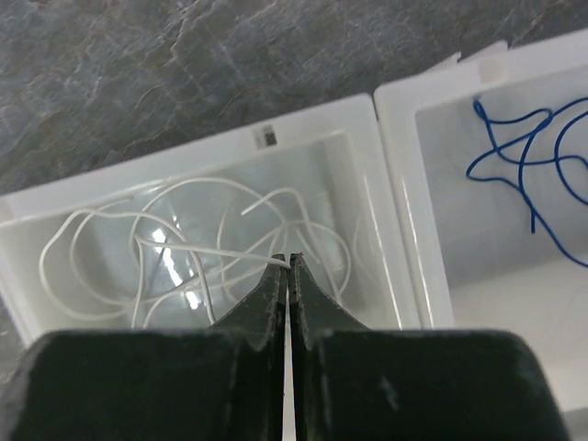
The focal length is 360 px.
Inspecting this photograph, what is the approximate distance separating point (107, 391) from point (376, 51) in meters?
0.19

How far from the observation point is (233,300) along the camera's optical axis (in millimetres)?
202

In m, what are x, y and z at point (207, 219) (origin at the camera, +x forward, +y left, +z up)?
(0.193, 0.046, 0.001)

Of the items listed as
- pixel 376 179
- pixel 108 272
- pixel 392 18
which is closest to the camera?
pixel 376 179

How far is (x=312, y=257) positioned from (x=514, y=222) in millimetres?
112

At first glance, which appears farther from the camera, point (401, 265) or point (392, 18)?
point (392, 18)

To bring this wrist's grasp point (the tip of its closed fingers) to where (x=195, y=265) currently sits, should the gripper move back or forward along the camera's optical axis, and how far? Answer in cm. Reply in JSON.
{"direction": "forward", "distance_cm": 4.9}

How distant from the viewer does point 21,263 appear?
157mm

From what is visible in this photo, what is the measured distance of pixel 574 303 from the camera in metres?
0.18

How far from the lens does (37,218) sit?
11.6 cm

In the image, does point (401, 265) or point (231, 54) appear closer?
point (401, 265)

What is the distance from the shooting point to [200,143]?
11.1 cm

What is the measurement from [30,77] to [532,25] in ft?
0.84

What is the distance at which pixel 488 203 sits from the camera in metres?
0.19

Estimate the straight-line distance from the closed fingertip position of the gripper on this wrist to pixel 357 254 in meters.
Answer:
0.06

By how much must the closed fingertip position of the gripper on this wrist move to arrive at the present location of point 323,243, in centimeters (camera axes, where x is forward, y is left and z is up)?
(4.8, -1.9, 0.6)

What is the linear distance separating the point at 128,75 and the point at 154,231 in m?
0.08

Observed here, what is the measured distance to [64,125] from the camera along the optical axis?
186 mm

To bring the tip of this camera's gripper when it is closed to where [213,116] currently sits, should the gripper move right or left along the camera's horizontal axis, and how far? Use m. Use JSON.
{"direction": "left", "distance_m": 0.039}

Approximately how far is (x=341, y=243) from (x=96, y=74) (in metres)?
0.15

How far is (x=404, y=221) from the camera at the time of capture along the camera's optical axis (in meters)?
0.12

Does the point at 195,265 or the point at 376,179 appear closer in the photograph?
the point at 376,179

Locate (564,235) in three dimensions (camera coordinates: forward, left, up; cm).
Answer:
(19.6, -15.0, -0.8)

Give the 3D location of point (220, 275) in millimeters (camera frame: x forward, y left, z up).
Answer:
(199, 40, -30)

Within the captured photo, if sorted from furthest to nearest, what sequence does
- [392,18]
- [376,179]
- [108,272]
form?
1. [108,272]
2. [392,18]
3. [376,179]

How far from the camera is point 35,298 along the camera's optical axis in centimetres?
16.1

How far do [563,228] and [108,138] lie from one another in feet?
0.82
